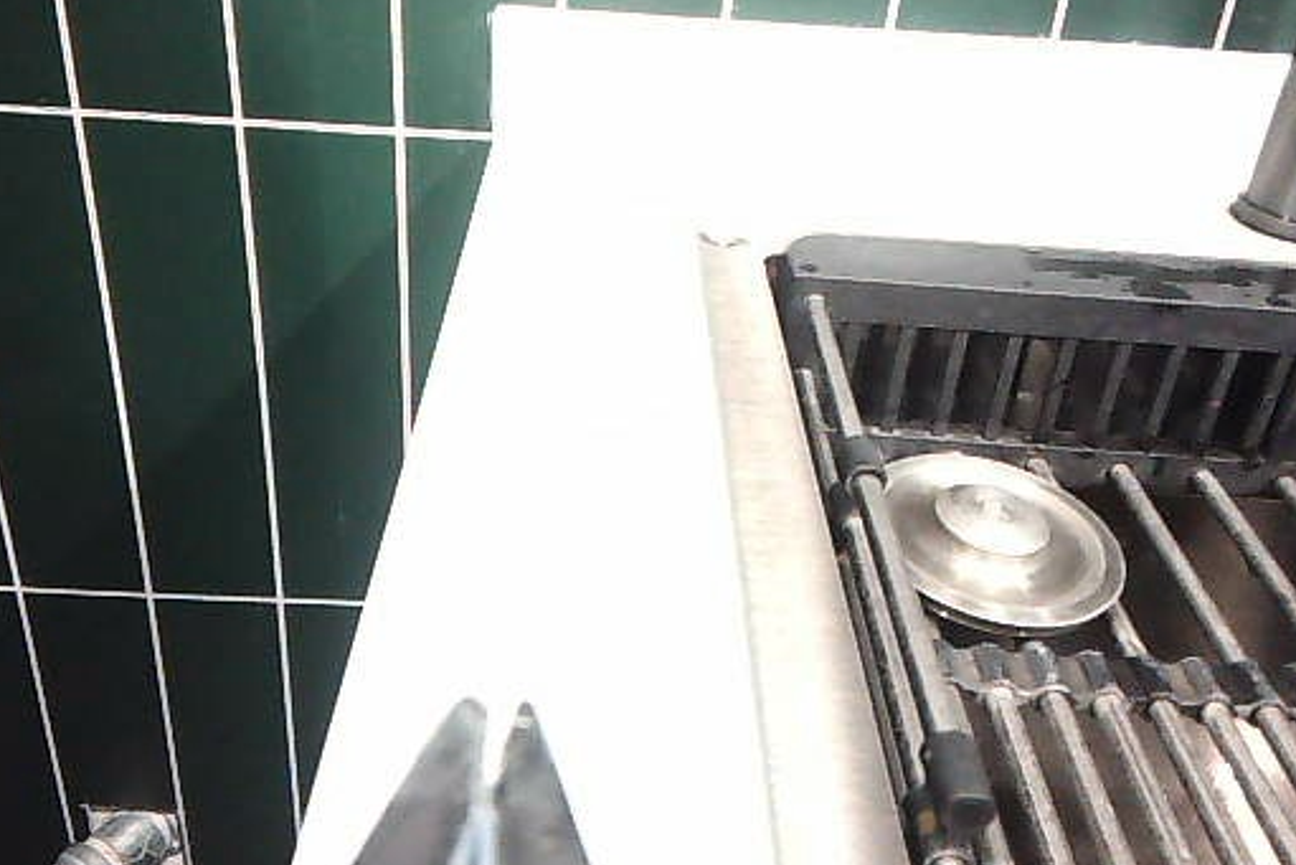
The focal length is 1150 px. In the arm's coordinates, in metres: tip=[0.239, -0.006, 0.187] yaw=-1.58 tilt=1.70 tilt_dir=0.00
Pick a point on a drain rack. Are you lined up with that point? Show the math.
Drain rack: at (1223, 764)
Spot straight below the gripper: below the picture
Error right in the picture ~ 0.186 m
Error up in the picture ~ 0.181 m
Picture right, in the arm's axes = (cos(yaw), sin(yaw)) = (cos(-1.58), sin(-1.58)) = (-0.009, -1.000)
Picture up, in the arm's axes = (-sin(yaw), cos(yaw)) = (1.000, -0.009)
Move = error right * picture right + error up * picture up = 0.186 * (-0.009, -1.000) + 0.181 * (1.000, -0.009) = (0.179, -0.188) m
Target = tip + move = (0.239, -0.006) + (0.179, -0.188) = (0.418, -0.194) m
Length of the move = sqrt(0.179**2 + (-0.188)**2) = 0.260 m
Lined up (within 0.02 m)? 0.260 >= 0.02, so no
